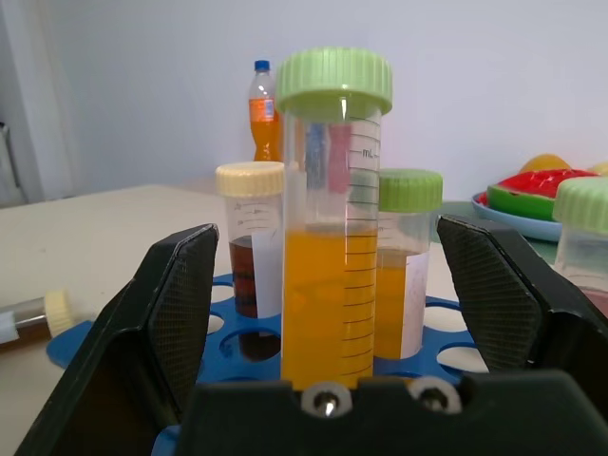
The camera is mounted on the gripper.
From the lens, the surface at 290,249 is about 11.2 cm away.
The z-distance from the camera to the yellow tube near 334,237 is 10.5 cm.
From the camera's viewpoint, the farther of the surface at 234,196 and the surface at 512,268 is the surface at 234,196.
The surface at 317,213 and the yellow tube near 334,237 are 0.8 cm apart.
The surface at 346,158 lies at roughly 10.2 cm from the camera.
